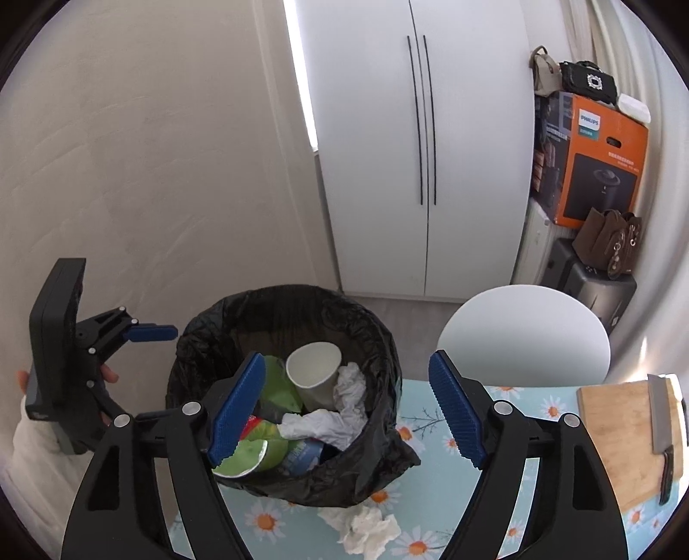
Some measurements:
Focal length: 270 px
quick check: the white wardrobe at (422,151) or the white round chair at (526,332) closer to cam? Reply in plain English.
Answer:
The white round chair.
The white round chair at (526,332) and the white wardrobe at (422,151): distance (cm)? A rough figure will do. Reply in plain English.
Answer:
My estimate is 90 cm.
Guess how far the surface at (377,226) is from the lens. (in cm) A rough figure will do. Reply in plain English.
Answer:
The camera is 131 cm from the surface at (377,226).
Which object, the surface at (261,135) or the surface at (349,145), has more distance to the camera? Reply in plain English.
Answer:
The farther one is the surface at (349,145).
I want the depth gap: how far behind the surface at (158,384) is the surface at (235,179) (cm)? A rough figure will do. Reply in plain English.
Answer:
Estimated 20 cm.
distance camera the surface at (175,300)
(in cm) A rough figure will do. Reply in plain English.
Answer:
50 cm.
